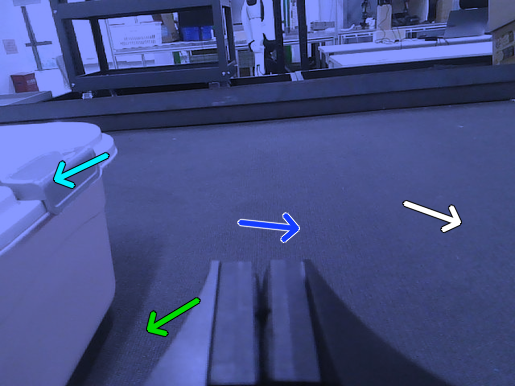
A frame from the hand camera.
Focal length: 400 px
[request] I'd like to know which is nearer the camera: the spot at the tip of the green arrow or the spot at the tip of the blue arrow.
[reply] spot at the tip of the green arrow
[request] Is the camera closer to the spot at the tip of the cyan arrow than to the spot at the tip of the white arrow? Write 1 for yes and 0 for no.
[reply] 1
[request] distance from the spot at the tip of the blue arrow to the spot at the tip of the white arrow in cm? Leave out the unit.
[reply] 17.4
